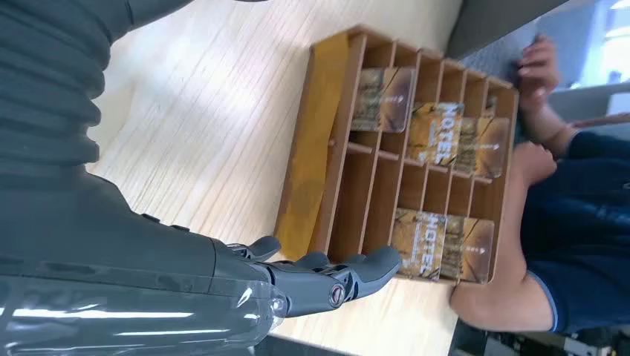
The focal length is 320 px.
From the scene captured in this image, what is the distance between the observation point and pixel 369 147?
10.44 inches

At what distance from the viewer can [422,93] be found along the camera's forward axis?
0.977 ft

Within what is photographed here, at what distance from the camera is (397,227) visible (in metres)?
0.278

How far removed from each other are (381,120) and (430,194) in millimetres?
87

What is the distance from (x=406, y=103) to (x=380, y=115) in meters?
0.022

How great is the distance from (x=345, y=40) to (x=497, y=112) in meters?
0.167

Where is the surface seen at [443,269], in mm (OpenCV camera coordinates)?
(116, 78, 286)

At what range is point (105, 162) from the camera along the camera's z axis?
235mm

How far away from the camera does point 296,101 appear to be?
1.007 feet

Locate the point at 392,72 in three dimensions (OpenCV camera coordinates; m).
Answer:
(0.064, -0.090, 0.262)

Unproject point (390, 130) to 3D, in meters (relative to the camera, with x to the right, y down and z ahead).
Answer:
(0.062, -0.042, 0.259)

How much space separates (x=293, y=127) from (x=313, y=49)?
7.9 cm

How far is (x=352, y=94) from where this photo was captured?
261 mm

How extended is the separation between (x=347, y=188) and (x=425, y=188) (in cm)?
6.7

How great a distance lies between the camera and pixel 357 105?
10.66 inches

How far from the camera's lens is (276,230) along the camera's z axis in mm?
309

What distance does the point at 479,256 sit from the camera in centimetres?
27.5
